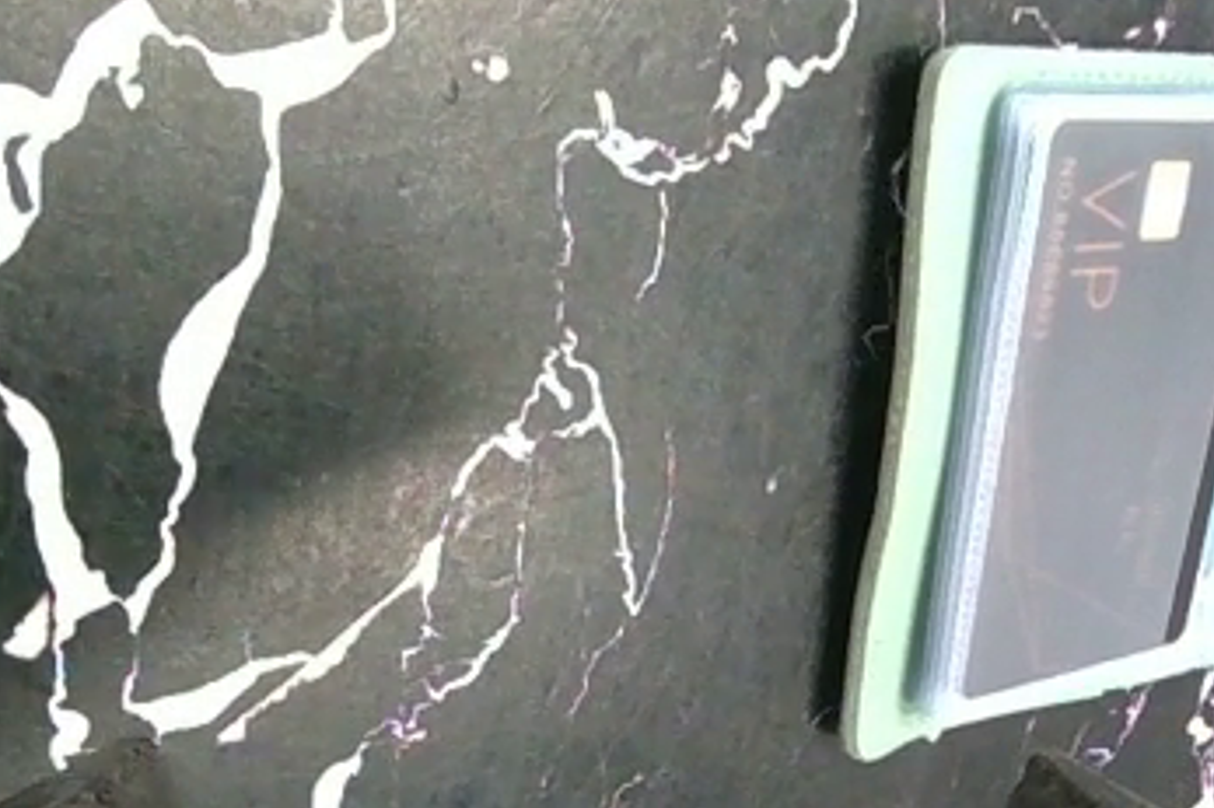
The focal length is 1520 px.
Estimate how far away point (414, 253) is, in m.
0.177
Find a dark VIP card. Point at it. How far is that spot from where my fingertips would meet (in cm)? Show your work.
Where the fingertips would meet: at (585, 765), depth ~ 14.9 cm
Dark VIP card: at (1156, 187), depth ~ 21.5 cm
Forward = object depth - fingertip depth = 21.5 - 14.9 = 6.6 cm
Right of the fingertips ~ 8.0 cm
Down from the fingertips ~ -7.5 cm
Distance = sqrt(forward**2 + right**2 + down**2) = sqrt(6.6**2 + 8.0**2 + (-7.5)**2) = 12.8 cm
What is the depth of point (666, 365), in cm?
19.9
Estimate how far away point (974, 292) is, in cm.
20.8
